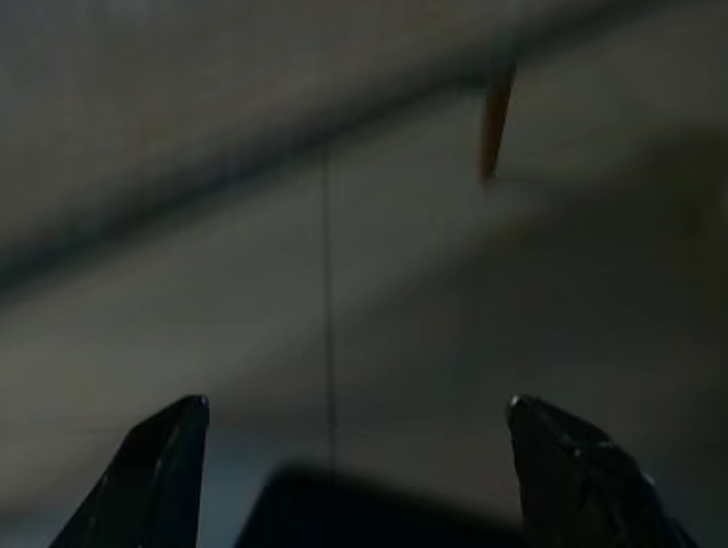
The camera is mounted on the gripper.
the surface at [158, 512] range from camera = 7.8 cm
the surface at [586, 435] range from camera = 10.2 cm
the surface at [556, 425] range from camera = 10.1 cm
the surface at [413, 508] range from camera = 87.0 cm
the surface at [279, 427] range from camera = 94.8 cm
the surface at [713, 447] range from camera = 93.8 cm
